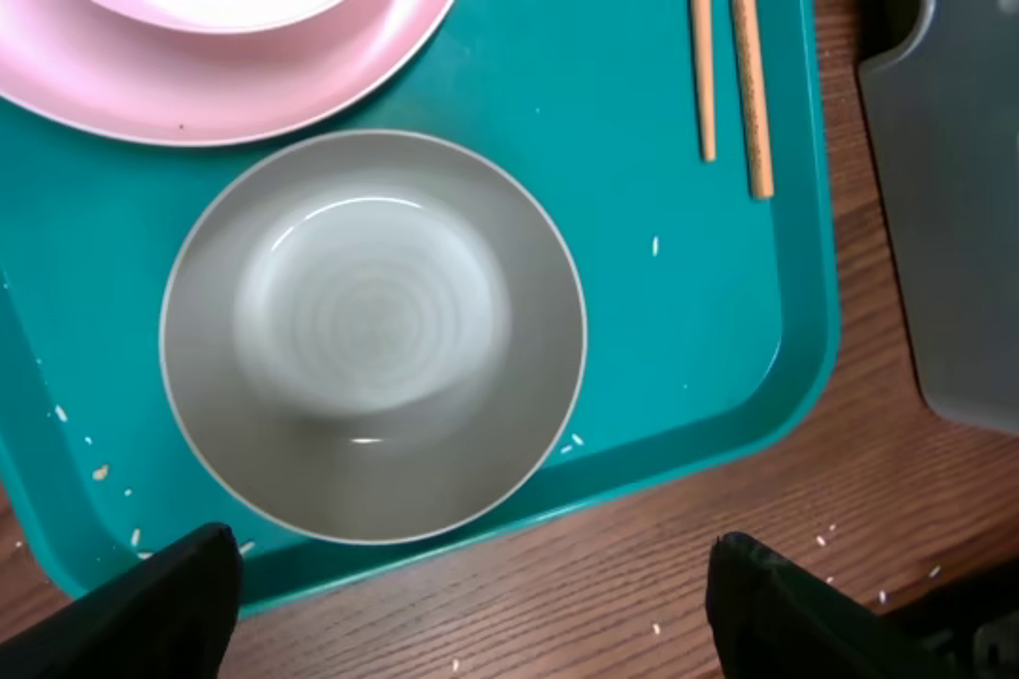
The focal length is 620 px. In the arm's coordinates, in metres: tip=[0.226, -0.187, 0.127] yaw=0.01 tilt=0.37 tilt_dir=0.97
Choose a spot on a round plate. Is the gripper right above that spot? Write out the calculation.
Round plate: at (372, 312)
Spot straight below the gripper: (396, 377)
Offset right in the picture ≈ -0.008 m
Offset up in the picture ≈ 0.024 m
Picture right, in the arm's axes = (cos(yaw), sin(yaw)) = (cos(0.01), sin(0.01)) = (1.000, 0.010)
Picture up, in the arm's axes = (-sin(yaw), cos(yaw)) = (-0.010, 1.000)
Move = offset right × picture right + offset up × picture up = -0.008 × (1.000, 0.010) + 0.024 × (-0.010, 1.000) = (-0.008, 0.024) m
New position = tip + move = (0.226, -0.187) + (-0.008, 0.024) = (0.218, -0.163) m
Distance to move = √((-0.008)² + 0.024²) = 0.025 m
Lined up (within 0.02 m)? 0.025 ≥ 0.02, so no
